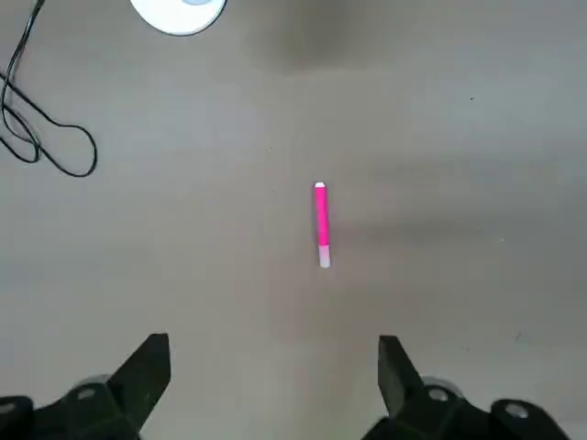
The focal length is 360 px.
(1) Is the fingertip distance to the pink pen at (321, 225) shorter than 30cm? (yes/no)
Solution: no
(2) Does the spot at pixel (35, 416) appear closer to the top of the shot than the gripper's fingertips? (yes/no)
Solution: no
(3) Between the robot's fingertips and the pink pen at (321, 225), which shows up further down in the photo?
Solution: the robot's fingertips
